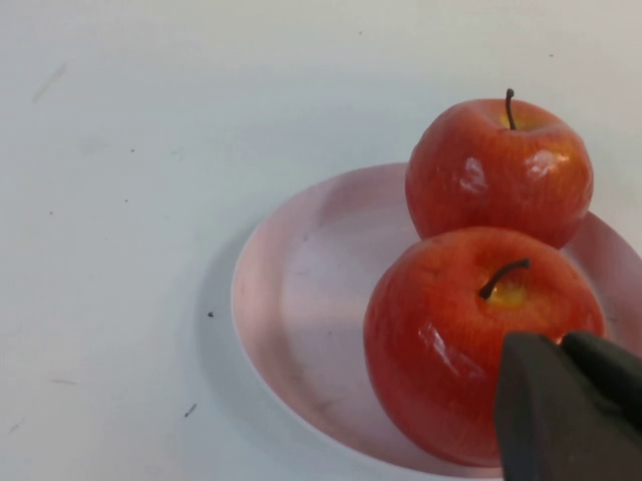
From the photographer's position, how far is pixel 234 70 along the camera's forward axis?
1.464 ft

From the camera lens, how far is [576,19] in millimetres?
530

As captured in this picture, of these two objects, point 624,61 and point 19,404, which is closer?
point 19,404

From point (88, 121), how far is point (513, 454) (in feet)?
1.184

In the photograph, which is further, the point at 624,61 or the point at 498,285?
the point at 624,61

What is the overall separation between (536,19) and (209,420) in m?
0.455

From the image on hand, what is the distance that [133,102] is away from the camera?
41.1 cm

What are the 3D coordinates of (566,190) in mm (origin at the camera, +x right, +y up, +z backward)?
(97, 25, -240)

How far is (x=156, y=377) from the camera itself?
0.254 m

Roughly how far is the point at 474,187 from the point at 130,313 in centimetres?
16.1

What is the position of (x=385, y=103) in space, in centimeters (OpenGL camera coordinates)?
(4.7, 10.3, -41.6)

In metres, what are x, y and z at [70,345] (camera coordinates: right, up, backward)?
(-0.107, -0.039, -0.265)

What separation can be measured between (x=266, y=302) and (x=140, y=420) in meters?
0.073

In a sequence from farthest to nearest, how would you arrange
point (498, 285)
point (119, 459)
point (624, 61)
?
1. point (624, 61)
2. point (119, 459)
3. point (498, 285)

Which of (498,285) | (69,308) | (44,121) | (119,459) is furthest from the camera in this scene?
(44,121)

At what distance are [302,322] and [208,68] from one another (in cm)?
25.4

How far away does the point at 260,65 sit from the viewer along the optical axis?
0.453 metres

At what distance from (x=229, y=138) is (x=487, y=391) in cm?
25.5

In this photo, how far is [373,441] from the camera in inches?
9.07

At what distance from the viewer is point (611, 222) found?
32.6 cm

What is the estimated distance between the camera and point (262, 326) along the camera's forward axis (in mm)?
265

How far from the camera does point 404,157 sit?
37.0 cm

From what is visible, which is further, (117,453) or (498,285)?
(117,453)
